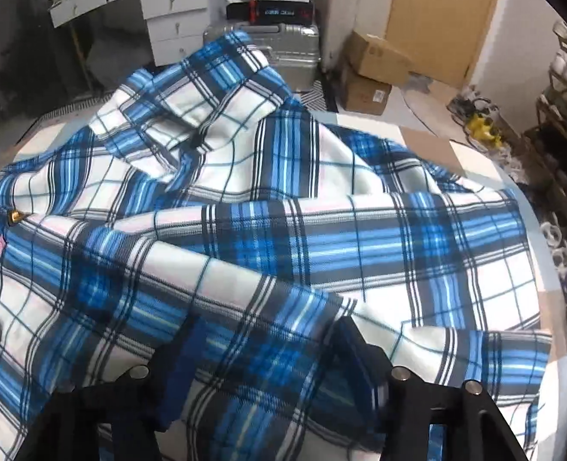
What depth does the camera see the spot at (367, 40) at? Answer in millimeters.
approx. 771 mm

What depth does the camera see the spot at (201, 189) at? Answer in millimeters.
approx. 158 mm

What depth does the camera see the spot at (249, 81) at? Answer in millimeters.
approx. 159 mm

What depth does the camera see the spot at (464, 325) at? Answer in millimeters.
approx. 111 mm

